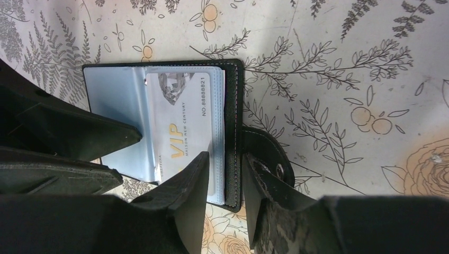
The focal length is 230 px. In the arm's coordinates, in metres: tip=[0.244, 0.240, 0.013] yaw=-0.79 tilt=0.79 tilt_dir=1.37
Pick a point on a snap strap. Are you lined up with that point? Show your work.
Snap strap: at (265, 153)
Spot straight below the gripper: (226, 157)
Offset right in the image ≈ 0.025 m
Offset up in the image ≈ 0.006 m
Image right, in the arm's axes = (cos(yaw), sin(yaw)) = (cos(-0.79), sin(-0.79)) = (0.704, -0.710)
Image up, in the arm's axes = (-sin(yaw), cos(yaw)) = (0.710, 0.704)
Move = offset right × image right + offset up × image up = 0.025 × (0.704, -0.710) + 0.006 × (0.710, 0.704) = (0.022, -0.014) m
New position = tip + move = (0.244, 0.240) + (0.022, -0.014) = (0.266, 0.226) m
Length of the move = √(0.022² + (-0.014)²) = 0.026 m
Lined up (within 0.02 m)? 0.026 ≥ 0.02, so no
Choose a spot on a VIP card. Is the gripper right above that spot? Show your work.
VIP card: at (182, 111)
Spot straight below the gripper: (226, 157)
Offset right in the image ≈ -0.034 m
Offset up in the image ≈ 0.028 m
Image right, in the arm's axes = (cos(yaw), sin(yaw)) = (cos(-0.79), sin(-0.79)) = (0.704, -0.710)
Image up, in the arm's axes = (-sin(yaw), cos(yaw)) = (0.710, 0.704)
Move = offset right × image right + offset up × image up = -0.034 × (0.704, -0.710) + 0.028 × (0.710, 0.704) = (-0.004, 0.044) m
New position = tip + move = (0.244, 0.240) + (-0.004, 0.044) = (0.240, 0.284) m
Length of the move = √((-0.004)² + 0.044²) = 0.044 m
Lined up (within 0.02 m)? 0.044 ≥ 0.02, so no
